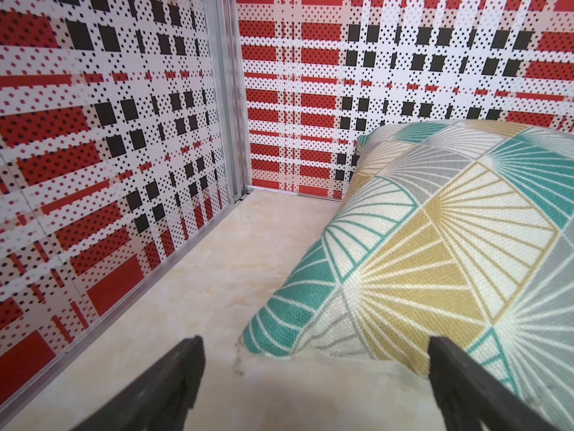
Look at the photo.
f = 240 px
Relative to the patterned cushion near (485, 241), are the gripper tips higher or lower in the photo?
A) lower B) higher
A
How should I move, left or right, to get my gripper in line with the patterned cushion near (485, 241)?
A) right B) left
A
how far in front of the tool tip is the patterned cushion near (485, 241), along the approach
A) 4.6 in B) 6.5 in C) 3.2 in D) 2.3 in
D
